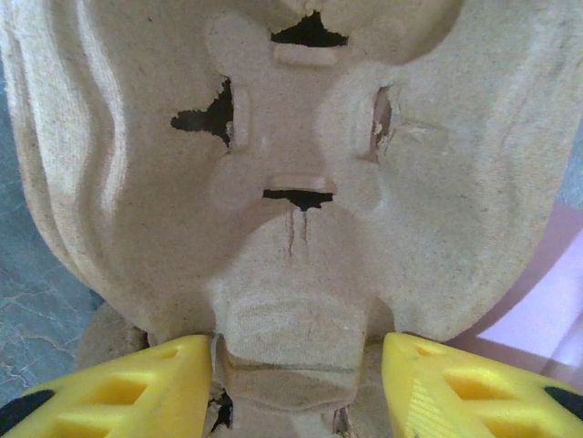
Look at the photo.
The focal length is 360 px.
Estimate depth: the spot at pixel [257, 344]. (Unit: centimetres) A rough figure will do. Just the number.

8

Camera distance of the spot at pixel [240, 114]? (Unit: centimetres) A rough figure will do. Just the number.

10

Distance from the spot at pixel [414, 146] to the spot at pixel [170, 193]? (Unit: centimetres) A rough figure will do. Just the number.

6

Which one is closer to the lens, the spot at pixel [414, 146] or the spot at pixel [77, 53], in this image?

spot at pixel [77, 53]

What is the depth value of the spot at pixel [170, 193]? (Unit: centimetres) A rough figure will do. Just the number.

9

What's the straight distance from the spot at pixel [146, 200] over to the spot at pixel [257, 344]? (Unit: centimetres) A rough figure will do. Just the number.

4

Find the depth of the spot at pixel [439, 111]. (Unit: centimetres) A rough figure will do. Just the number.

8

